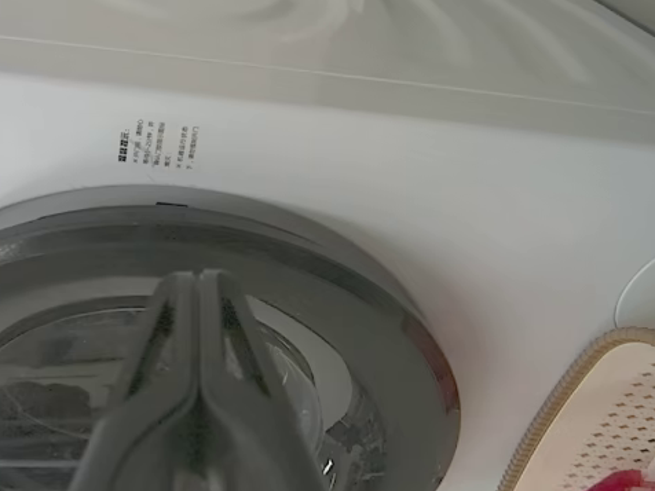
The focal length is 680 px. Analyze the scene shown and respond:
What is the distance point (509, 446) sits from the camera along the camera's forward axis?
589 mm

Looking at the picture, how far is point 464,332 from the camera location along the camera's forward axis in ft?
1.65

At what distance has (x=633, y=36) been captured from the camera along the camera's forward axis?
66.5 cm

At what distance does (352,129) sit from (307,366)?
0.565 ft

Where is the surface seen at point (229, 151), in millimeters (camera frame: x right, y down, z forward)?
(-57, -54, 384)

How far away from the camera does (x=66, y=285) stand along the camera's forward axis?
1.271ft

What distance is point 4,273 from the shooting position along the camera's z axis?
1.196ft

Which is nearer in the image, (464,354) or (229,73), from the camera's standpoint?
(229,73)

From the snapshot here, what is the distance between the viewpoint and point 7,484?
0.53 meters

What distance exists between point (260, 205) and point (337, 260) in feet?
0.18

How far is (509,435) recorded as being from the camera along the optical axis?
0.58 metres

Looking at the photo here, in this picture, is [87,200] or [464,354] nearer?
[87,200]

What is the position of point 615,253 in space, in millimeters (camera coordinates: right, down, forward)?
(180, 5, 485)

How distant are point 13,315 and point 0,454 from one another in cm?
17.7

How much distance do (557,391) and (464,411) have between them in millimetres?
67

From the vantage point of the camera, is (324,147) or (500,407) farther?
(500,407)

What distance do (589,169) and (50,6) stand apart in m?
0.35

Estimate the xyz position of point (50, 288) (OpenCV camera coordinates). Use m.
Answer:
(-0.167, 0.026, 0.387)

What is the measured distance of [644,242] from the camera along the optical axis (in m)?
0.48

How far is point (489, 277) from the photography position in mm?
475

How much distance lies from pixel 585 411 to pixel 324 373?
205 millimetres
